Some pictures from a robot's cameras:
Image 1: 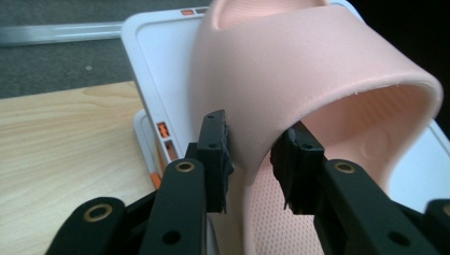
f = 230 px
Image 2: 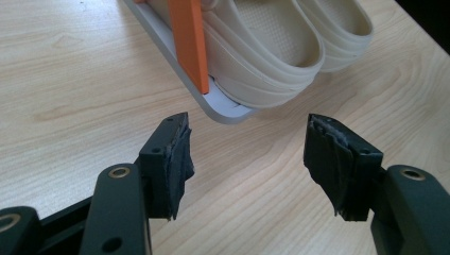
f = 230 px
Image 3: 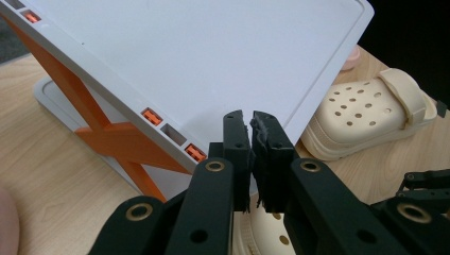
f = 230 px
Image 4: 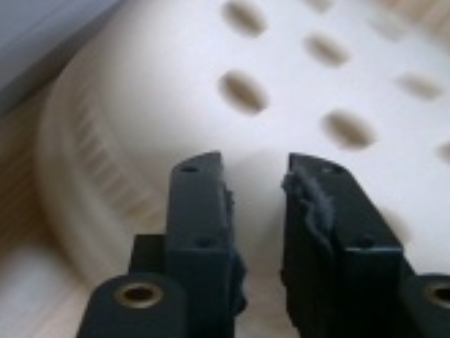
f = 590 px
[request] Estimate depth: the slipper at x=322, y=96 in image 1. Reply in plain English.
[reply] Around 0.086 metres.
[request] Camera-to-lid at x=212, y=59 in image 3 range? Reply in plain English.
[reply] Around 0.138 metres.
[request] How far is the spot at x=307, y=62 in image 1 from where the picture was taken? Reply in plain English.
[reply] It's roughly 0.102 metres from the lens.
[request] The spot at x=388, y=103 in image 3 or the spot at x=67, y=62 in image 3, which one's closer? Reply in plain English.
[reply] Pretty sure it's the spot at x=67, y=62 in image 3.
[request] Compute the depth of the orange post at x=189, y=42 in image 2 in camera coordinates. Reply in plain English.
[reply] I'd say 0.169 metres.
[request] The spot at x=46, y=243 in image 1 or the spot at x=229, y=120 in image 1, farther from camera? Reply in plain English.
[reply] The spot at x=46, y=243 in image 1 is the farther one.
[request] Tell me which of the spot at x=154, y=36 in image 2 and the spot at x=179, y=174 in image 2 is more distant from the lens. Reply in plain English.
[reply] The spot at x=154, y=36 in image 2 is the farther one.
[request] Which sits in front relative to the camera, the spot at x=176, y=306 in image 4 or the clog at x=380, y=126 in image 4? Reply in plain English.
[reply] Closer: the spot at x=176, y=306 in image 4
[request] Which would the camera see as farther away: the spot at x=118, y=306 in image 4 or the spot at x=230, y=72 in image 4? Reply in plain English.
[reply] The spot at x=230, y=72 in image 4 sits farther back.
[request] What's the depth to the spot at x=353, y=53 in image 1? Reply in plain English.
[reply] About 0.108 metres from the camera.
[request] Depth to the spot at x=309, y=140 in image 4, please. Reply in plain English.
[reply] Estimated at 0.105 metres.
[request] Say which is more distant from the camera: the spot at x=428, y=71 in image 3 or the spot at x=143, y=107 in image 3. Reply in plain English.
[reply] The spot at x=428, y=71 in image 3 lies farther out.
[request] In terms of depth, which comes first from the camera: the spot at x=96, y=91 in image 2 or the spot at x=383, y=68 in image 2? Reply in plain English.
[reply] The spot at x=96, y=91 in image 2, I think.
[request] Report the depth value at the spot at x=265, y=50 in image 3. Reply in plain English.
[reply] About 0.153 metres.
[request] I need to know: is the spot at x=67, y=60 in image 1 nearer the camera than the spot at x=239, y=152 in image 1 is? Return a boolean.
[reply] false
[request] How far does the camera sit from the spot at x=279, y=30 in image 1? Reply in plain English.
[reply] 0.118 metres.
